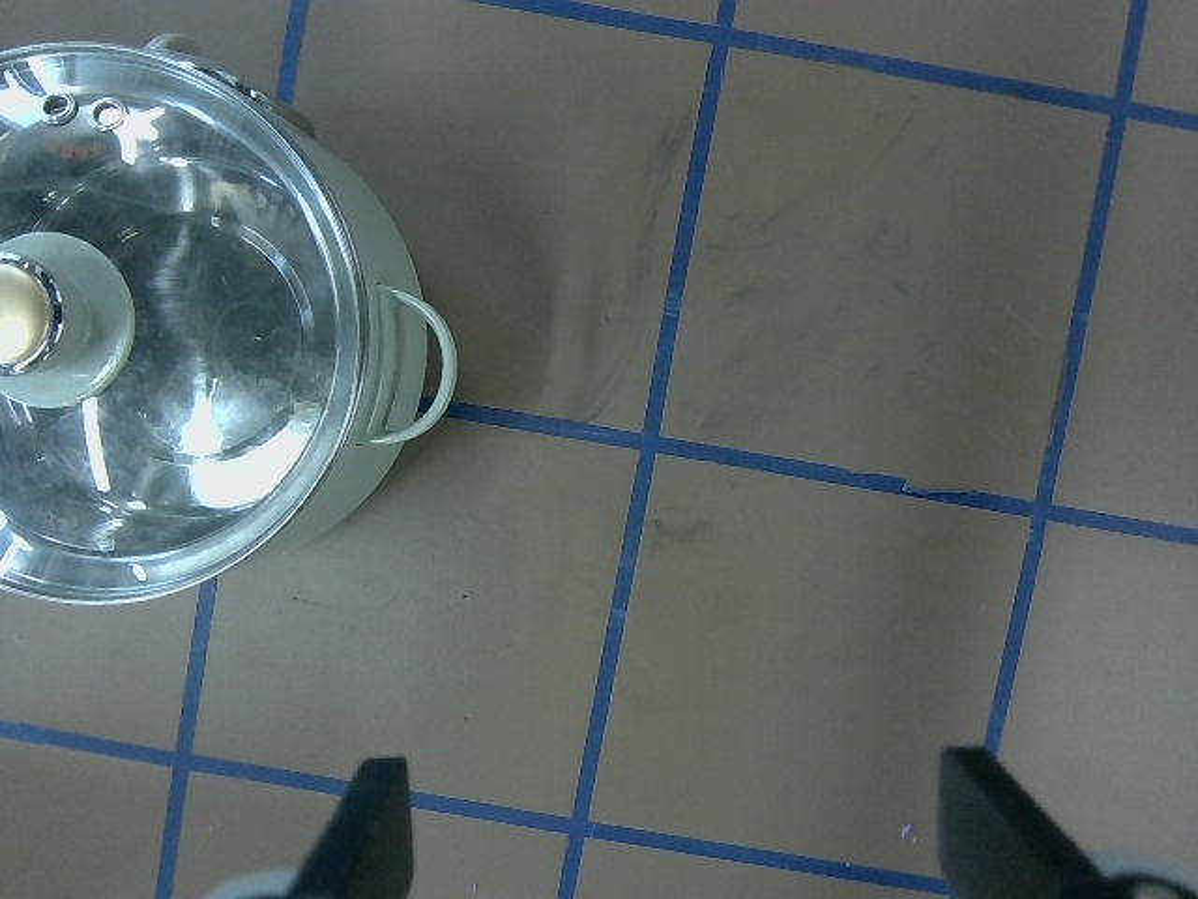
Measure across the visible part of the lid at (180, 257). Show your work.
True span ≈ 22.6 cm
Opposite edges: (180, 60), (180, 587)
Span in pixels = 587 - 60 = 527 px
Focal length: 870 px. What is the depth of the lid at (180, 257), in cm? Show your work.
Depth = focal length · true span / span in pixels = 870 · 22.6 / 527 = 37.3 cm
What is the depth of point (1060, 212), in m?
0.500
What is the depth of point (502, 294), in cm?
50.3
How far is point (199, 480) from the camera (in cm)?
38.8
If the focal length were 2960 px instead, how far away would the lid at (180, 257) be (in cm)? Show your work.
Depth = focal length · true span / span in pixels = 2960 · 22.6 / 527 = 126.9 cm
